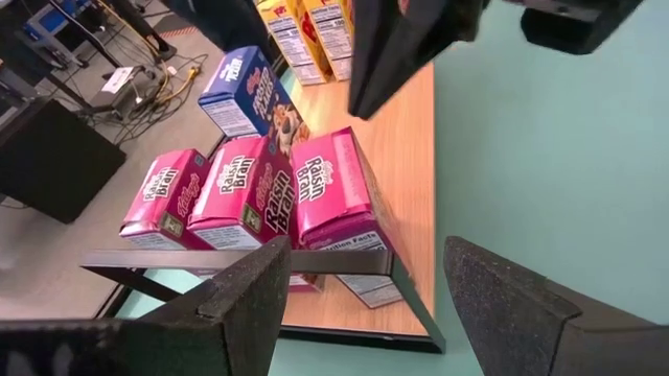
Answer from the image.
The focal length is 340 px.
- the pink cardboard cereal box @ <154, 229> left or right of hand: Left.
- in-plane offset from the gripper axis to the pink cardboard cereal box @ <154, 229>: Left by 13 cm and down by 5 cm.
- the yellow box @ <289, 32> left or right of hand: Left.
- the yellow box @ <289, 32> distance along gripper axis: 35 cm.
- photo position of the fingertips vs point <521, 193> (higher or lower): Lower.
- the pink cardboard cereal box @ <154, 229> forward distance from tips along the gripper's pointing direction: 11 cm.
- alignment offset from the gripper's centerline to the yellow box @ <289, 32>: Left by 7 cm and up by 10 cm.
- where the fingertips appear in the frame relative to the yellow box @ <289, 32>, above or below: Below.
